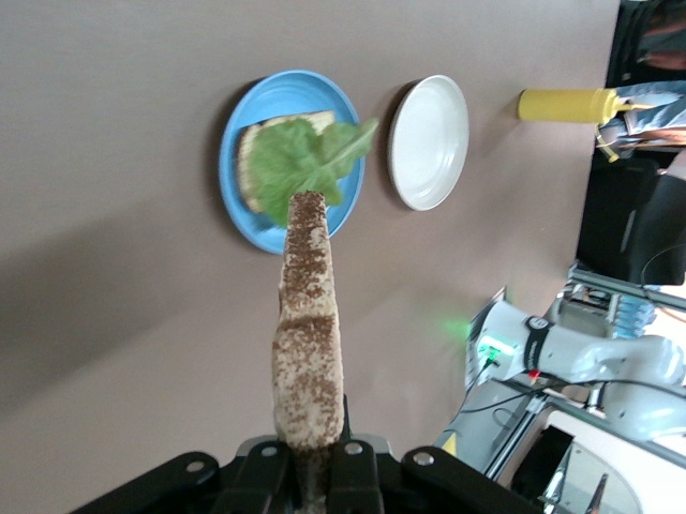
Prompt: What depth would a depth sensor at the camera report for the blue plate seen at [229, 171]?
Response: About 42 cm

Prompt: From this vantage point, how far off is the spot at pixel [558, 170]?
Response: About 118 cm

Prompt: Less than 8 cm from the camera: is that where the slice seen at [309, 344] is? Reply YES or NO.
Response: NO

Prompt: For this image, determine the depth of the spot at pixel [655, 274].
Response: About 158 cm

